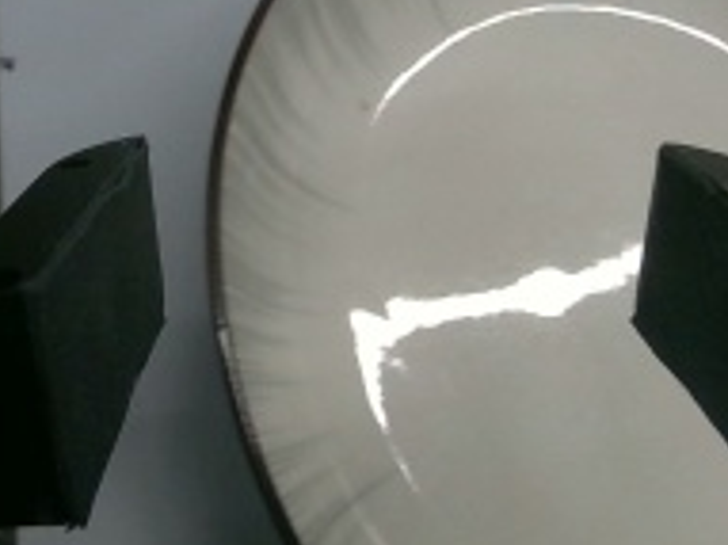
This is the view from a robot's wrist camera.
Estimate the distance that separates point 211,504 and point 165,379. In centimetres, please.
roughly 2 centimetres
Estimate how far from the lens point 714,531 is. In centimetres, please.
roughly 15 centimetres
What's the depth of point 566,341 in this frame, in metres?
roughly 0.15 metres
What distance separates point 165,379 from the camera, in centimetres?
roughly 14 centimetres
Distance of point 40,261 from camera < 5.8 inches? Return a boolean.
true
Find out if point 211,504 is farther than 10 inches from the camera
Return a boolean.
false
